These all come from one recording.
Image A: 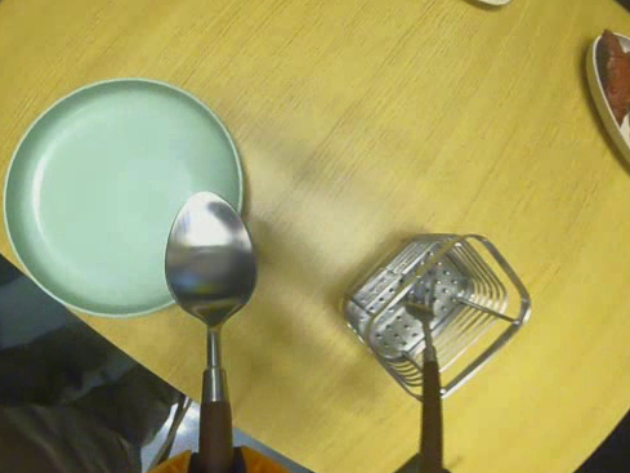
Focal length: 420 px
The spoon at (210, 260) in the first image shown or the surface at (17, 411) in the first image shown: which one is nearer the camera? spoon at (210, 260) in the first image shown
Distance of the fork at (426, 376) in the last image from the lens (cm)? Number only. 23.5
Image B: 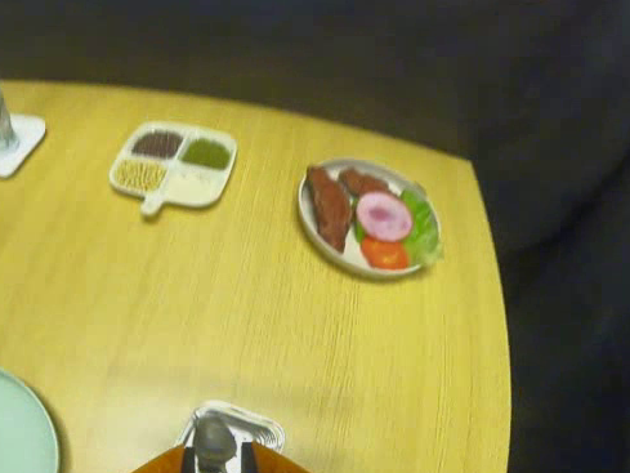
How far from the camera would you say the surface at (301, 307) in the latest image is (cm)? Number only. 46.0
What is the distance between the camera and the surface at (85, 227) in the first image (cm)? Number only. 30.6
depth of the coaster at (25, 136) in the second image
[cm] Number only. 51.3
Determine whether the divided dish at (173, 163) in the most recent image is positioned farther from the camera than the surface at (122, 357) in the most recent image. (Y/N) Y
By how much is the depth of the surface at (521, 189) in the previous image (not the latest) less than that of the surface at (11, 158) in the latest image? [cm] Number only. 14.1
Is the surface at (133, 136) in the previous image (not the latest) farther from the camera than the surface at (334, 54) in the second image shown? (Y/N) N
